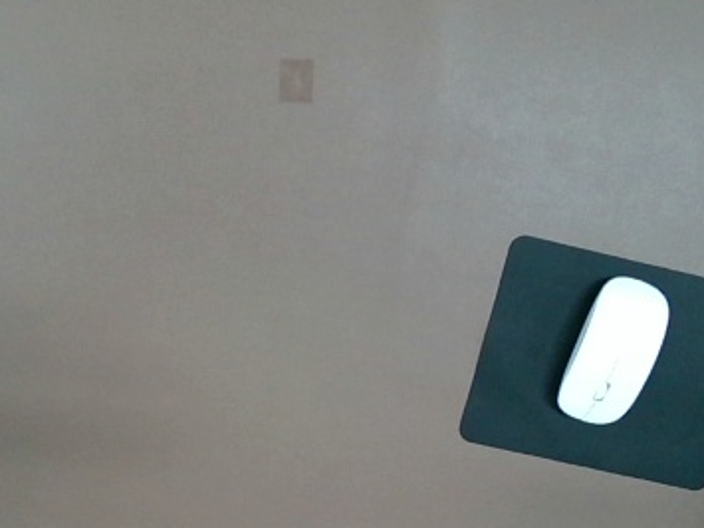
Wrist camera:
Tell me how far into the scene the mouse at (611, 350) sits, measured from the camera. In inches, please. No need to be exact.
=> 22 in
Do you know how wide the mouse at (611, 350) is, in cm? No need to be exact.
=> 6 cm
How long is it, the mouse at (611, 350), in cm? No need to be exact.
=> 11 cm
